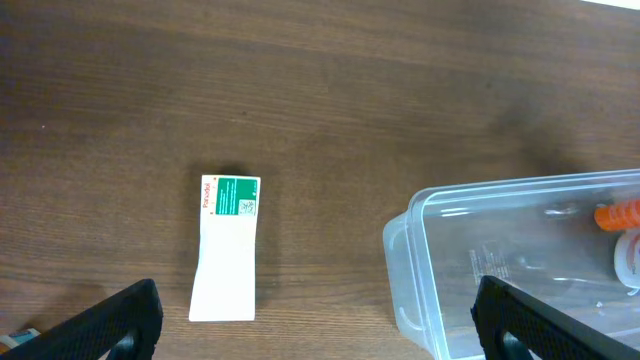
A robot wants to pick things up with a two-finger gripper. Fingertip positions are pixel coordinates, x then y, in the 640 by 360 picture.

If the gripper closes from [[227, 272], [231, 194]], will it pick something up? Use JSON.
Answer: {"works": false, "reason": "too_narrow"}

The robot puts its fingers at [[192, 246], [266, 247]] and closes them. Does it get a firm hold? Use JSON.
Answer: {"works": true}

